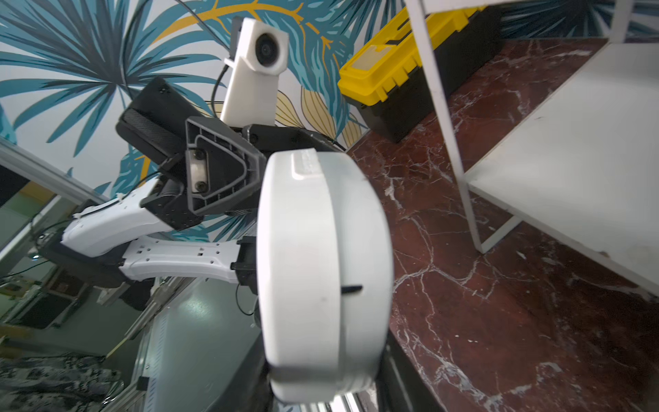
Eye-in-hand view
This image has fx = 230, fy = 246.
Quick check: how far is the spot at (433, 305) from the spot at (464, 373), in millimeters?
82 millimeters
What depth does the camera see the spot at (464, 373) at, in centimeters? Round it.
29 centimeters
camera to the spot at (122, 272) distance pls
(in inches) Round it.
15 inches
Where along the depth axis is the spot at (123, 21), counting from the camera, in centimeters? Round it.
45 centimeters
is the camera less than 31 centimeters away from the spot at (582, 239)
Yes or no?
Yes
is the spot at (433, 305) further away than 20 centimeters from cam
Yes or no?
Yes
